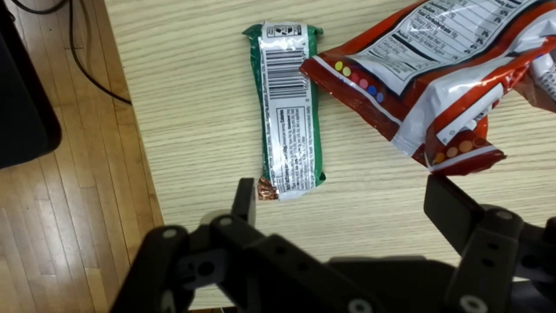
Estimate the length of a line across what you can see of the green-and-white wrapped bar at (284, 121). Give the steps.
True size ≈ 12.6 cm
Opposite edges: (283, 22), (286, 198)
Apparent size = √((286 - 283)² + (198 - 22)²) = 176 px
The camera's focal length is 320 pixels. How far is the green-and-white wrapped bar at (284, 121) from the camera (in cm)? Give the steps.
Depth = focal length · true size / apparent size = 320 · 12.6 / 176 = 22.9 cm
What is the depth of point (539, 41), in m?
0.143
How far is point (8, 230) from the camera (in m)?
1.147
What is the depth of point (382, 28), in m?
0.199
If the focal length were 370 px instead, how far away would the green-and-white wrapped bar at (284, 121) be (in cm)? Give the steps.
Depth = focal length · true size / apparent size = 370 · 12.6 / 176 = 26.5 cm
